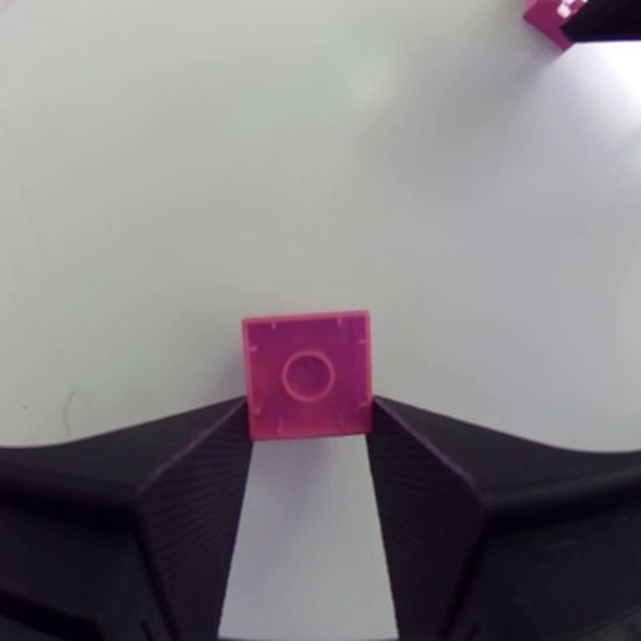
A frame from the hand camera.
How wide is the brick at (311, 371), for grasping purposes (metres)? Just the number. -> 0.033
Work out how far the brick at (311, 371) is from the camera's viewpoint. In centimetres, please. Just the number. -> 10.5
